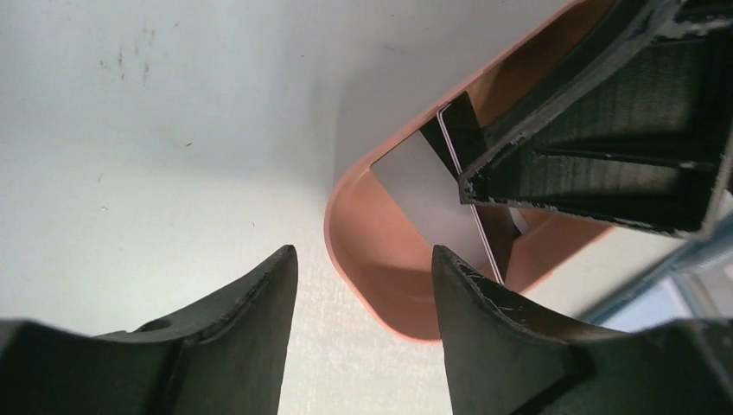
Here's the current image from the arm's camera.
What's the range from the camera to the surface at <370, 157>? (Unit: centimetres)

The surface at <370, 157> sits about 20.9cm away.

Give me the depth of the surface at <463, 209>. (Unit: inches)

Roughly 8.6in.

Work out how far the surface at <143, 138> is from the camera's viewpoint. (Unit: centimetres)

It's about 20.2cm away.

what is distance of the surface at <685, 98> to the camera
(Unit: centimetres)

10.8cm, roughly.

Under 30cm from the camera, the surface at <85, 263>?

Yes

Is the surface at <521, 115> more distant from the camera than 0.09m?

Yes

